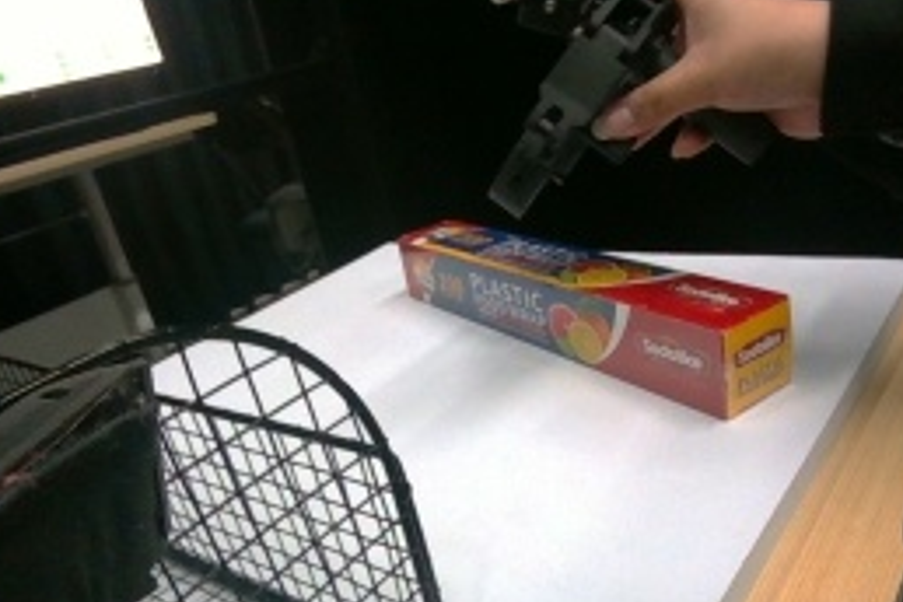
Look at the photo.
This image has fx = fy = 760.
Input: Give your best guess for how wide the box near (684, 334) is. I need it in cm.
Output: Approx. 7.0 cm.
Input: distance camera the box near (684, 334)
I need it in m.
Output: Approx. 0.390 m.
